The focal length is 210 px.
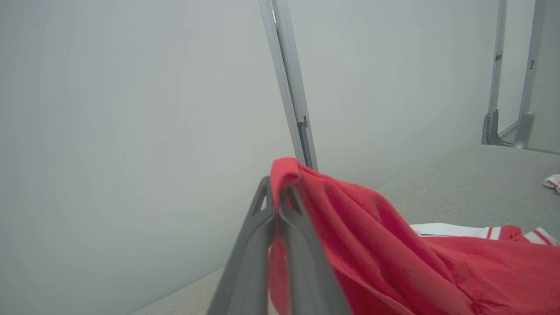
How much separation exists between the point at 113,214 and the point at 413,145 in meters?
1.014

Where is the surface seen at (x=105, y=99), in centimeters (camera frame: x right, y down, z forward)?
(-35.9, -14.0, 43.2)

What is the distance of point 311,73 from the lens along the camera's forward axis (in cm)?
60.4

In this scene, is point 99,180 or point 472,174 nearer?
point 472,174

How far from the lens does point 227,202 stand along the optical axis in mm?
607

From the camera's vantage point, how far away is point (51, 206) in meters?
0.438

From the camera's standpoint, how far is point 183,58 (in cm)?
47.0

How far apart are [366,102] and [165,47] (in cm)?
58.9

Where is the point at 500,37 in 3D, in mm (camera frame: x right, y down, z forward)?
(942, -554, 855)

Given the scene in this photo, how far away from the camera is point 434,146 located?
909mm

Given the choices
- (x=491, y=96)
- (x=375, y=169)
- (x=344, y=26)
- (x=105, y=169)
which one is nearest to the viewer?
(x=105, y=169)

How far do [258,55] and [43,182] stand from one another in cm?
54.8

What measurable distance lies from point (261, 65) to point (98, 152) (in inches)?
16.58

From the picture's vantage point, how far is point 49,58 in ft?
1.236

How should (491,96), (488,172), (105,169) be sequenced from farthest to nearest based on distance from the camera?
(491,96) > (105,169) > (488,172)

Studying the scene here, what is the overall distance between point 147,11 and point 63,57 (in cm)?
18.1

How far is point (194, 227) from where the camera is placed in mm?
587

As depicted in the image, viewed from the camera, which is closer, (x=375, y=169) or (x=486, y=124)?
(x=375, y=169)

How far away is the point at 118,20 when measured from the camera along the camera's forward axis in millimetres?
405

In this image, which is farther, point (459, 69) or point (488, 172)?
point (459, 69)

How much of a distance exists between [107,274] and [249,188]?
41.5 centimetres

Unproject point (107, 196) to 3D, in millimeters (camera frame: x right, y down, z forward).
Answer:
(-393, 68, 480)

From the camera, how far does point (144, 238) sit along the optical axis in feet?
1.766
